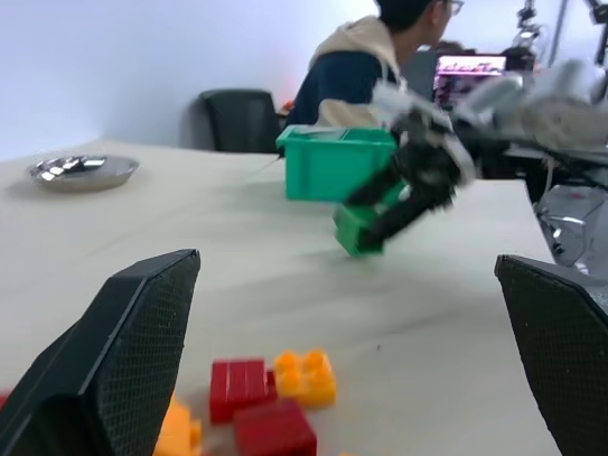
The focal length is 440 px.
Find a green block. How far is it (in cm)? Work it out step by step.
Pixel: (352, 221)
Edge pixels: (354, 207), (361, 256)
Apparent span = √((361 - 354)² + (256 - 207)²) = 49 px
Real span ≈ 4.3 cm
Distance = focal length × real span / apparent span = 440 × 4.3 / 49 = 38.6 cm
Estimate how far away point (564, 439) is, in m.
0.075
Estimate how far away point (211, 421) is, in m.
0.224
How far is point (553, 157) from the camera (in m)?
0.357
